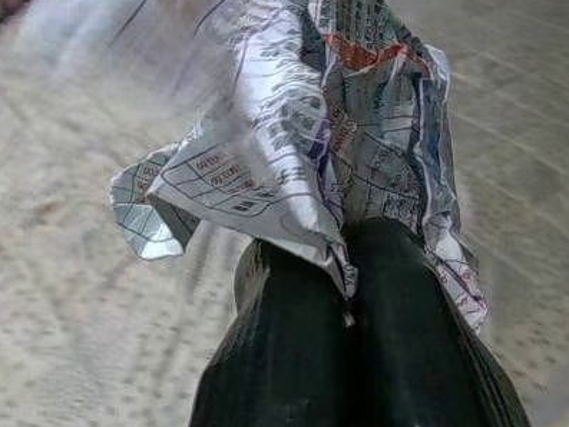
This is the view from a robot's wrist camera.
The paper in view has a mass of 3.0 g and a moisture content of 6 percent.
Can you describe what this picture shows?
Two dark gripper fingers reach up to a crumpled piece of printed paper above a pale, speckled surface.
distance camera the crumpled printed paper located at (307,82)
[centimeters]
Along the camera's viewing axis, the crumpled printed paper located at (307,82) is 9.7 centimeters out.
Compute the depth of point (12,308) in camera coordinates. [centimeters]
The distance between the camera and point (12,308) comes out to 53.6 centimeters.
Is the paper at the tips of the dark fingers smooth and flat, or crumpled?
The paper is crumpled.
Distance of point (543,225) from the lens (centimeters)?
The distance between the camera and point (543,225) comes out to 63.3 centimeters.
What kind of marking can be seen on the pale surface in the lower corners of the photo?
The pale surface has small dark speckles on it.
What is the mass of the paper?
The mass of the paper is 3.0 g.
